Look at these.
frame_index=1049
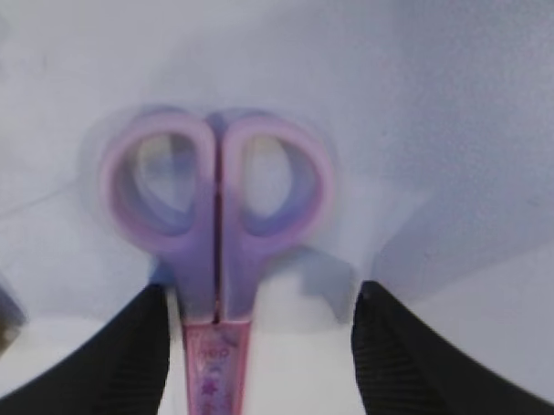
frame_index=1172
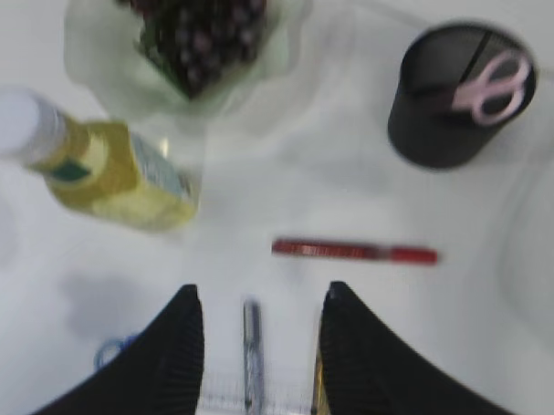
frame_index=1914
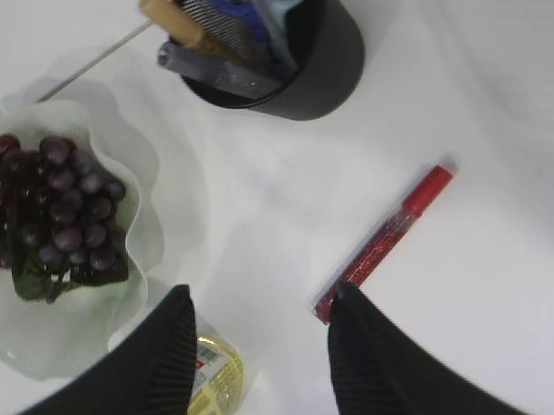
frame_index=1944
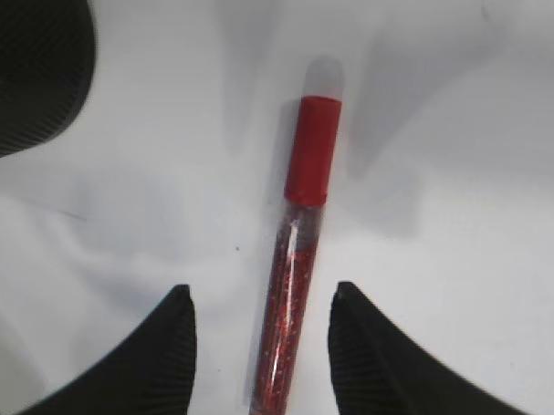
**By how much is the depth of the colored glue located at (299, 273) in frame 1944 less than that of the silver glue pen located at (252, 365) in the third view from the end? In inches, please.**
7.9

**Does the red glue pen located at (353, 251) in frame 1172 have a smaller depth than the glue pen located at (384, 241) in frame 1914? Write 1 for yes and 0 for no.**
0

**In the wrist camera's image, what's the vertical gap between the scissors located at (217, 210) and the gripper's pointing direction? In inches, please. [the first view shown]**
1.1 up

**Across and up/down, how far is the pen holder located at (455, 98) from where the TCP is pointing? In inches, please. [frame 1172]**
5.7 to the right, 0.3 up

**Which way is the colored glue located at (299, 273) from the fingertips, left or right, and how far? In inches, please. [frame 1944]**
0.6 to the right

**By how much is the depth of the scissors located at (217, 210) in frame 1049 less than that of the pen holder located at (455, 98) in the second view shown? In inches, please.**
8.6

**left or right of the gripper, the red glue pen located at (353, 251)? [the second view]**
right

